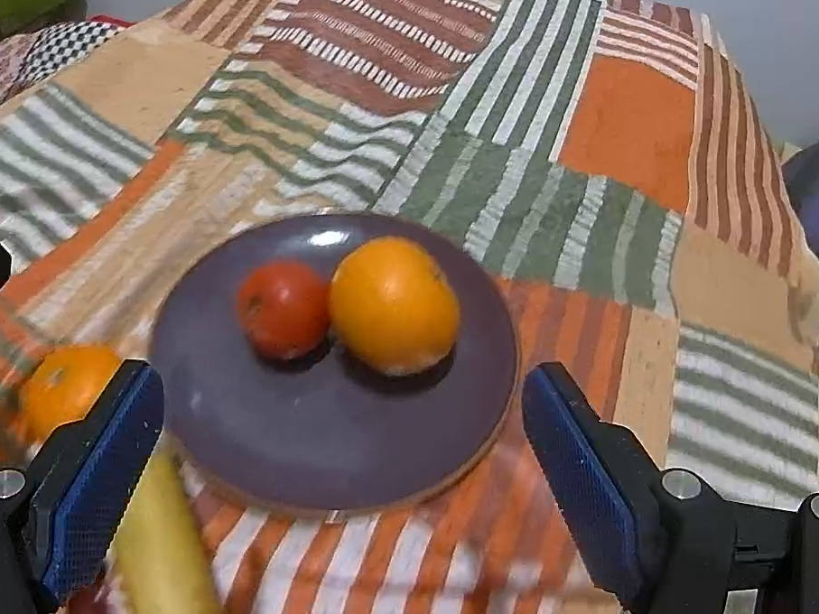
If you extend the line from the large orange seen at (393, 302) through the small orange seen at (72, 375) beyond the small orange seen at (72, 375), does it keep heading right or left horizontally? left
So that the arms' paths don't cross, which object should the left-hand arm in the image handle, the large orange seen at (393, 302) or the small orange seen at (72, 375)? the small orange
